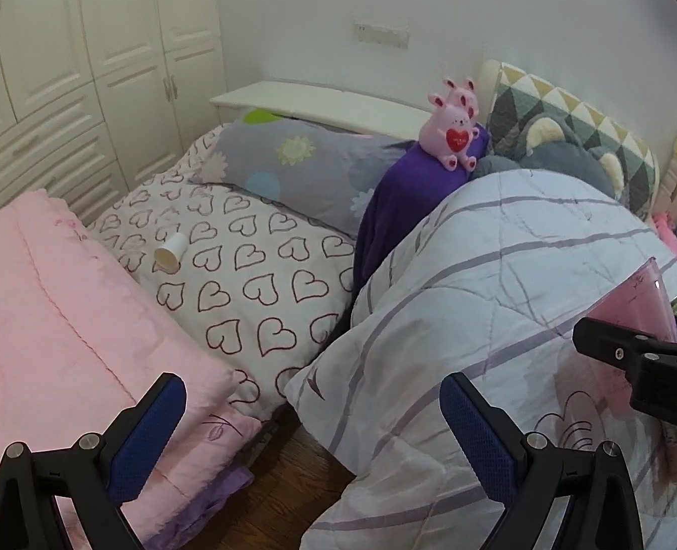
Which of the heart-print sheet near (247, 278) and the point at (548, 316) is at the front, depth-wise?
The point at (548, 316).

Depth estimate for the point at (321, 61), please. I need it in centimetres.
119.2cm.

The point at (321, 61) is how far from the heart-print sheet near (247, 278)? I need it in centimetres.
111.9cm.

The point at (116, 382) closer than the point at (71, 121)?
Yes.

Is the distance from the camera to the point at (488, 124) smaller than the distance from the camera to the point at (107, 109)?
Yes.

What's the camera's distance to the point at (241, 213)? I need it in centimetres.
87.2cm.

